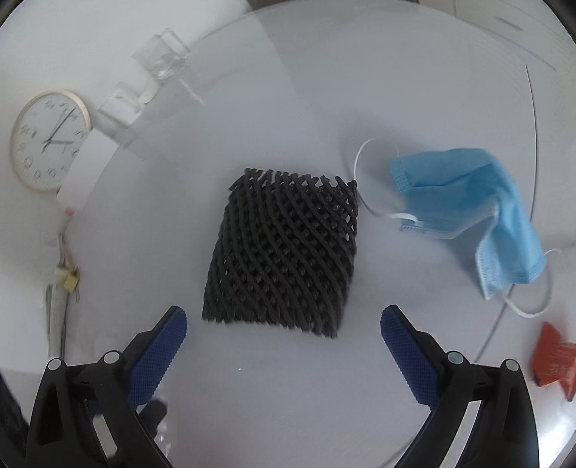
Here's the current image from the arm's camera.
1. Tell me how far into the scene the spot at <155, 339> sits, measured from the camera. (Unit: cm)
7.5 cm.
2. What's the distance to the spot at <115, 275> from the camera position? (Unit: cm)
26.9 cm.
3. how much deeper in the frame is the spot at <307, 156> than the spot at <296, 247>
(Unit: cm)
5.0 cm.
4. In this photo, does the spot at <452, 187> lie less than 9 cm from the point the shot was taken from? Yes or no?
No.
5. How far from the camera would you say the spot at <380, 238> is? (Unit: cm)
16.3 cm.
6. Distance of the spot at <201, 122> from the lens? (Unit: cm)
29.1 cm.
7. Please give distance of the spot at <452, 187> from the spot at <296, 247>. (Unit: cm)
11.0 cm.
